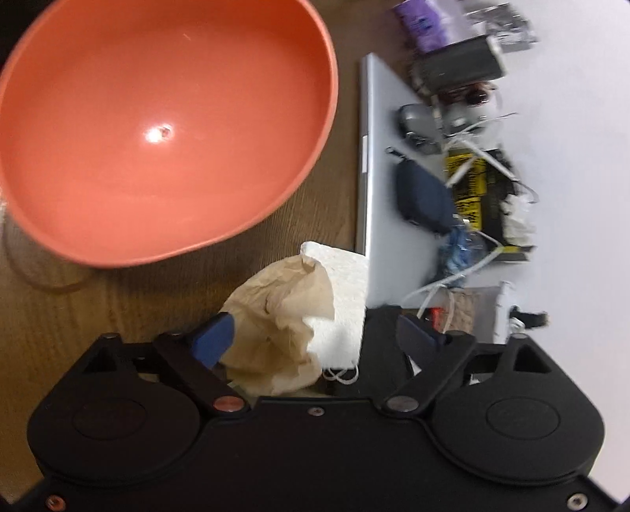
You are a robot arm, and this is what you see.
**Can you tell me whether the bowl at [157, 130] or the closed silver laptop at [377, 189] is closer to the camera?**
bowl

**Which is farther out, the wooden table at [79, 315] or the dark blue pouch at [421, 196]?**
dark blue pouch

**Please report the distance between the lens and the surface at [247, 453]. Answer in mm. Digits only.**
42

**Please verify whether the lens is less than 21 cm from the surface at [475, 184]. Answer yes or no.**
No

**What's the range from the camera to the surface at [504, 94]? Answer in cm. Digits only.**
49.8

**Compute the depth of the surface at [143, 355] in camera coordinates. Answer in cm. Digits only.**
7.7

